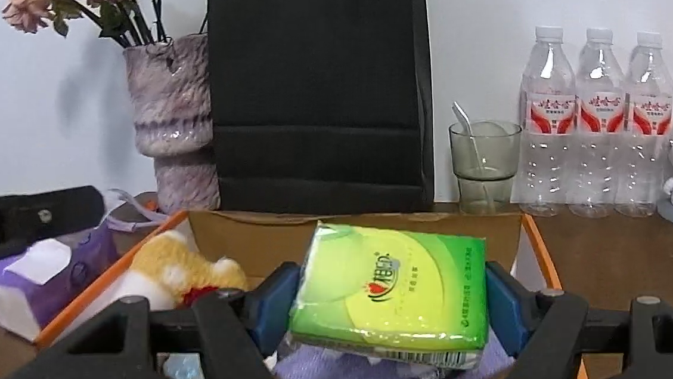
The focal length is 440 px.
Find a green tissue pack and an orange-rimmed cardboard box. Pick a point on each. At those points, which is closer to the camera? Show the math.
Green tissue pack: pixel (377, 292), depth ≈ 12.9 cm
Orange-rimmed cardboard box: pixel (261, 241), depth ≈ 40.7 cm
Compare the depths: 12.9 < 40.7
Closer: green tissue pack
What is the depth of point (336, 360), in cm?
23.7
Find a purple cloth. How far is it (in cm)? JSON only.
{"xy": [311, 370], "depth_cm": 23.3}
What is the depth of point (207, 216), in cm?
40.7
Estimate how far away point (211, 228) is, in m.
0.411
